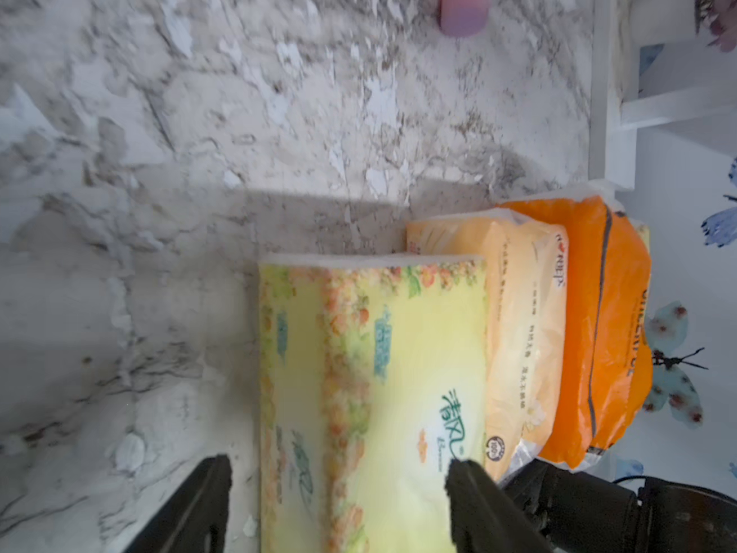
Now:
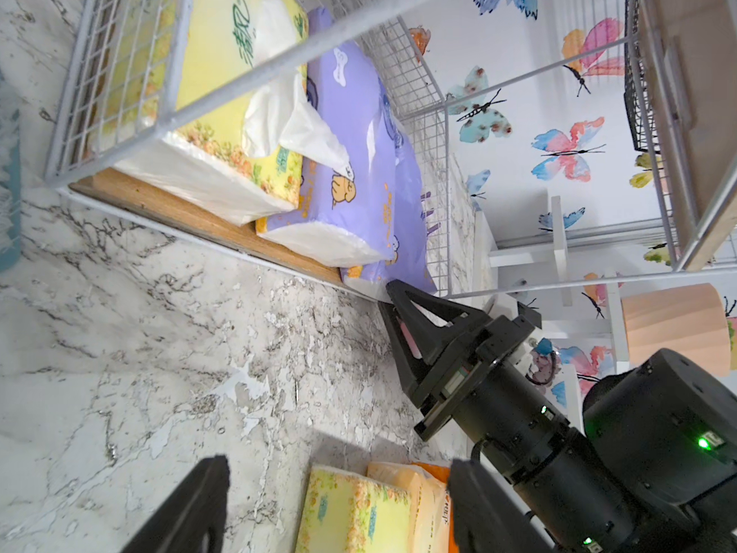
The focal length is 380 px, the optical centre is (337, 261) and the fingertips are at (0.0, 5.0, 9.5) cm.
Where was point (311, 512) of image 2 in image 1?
[268, 343]
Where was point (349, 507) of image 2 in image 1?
[319, 332]
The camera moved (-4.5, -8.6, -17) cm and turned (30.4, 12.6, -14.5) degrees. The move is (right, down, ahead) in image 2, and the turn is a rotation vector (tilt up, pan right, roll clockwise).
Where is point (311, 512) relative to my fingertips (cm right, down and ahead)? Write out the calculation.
Same point in image 1: (268, 343)
Lens distortion: small
With the camera's turn undone = (268, 343) rotated by (-30.4, -12.6, 14.5) degrees = (76, 584)
Disparity in x = 76 - 311 = -235 px
Pixels from centre = 76 - 337 = -261 px
Depth = (focal length * move right - pixels from centre * move ahead) / disparity = (380 * (-4.5) - (-261) * (-17)) / (-235) = (-1710 - 4437) / (-235) = -6147 / (-235) = 26.2 cm
Right of the camera: about -1.9 cm
Down from the camera: about 16.2 cm
Offset = (right, down, depth) - fingertips = (-1.9, 16.2, 26.2) - (0.0, 5.0, 9.5) = (-1.9, 11.2, 16.7) cm
Between the fingers? no
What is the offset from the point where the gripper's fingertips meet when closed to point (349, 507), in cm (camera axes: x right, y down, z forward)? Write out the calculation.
Same point in image 1: (319, 332)
Lens distortion: small
With the camera's turn undone = (319, 332) rotated by (-30.4, -12.6, 14.5) degrees = (157, 577)
Disparity in x = 157 - 349 = -192 px
Pixels from centre = 157 - 337 = -180 px
Depth = (focal length * move right - pixels from centre * move ahead) / disparity = (380 * (-4.5) - (-180) * (-17)) / (-192) = (-1710 - 3060) / (-192) = -4770 / (-192) = 24.8 cm
Right of the camera: about 0.7 cm
Down from the camera: about 15.0 cm
Offset = (right, down, depth) - fingertips = (0.7, 15.0, 24.8) - (0.0, 5.0, 9.5) = (0.7, 10.0, 15.3) cm
Between the fingers? no
